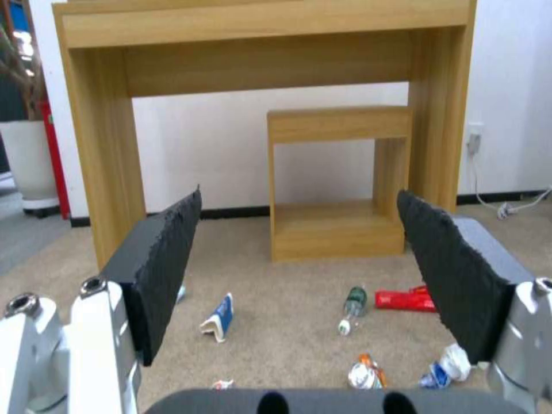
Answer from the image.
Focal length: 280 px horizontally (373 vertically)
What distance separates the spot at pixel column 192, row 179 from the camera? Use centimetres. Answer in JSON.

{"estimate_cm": 165}

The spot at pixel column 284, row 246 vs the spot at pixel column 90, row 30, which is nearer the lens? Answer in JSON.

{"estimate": "spot at pixel column 90, row 30"}

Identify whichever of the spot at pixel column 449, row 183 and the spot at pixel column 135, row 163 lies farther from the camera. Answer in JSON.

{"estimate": "spot at pixel column 135, row 163"}

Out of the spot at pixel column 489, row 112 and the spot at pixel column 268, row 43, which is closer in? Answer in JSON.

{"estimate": "spot at pixel column 268, row 43"}

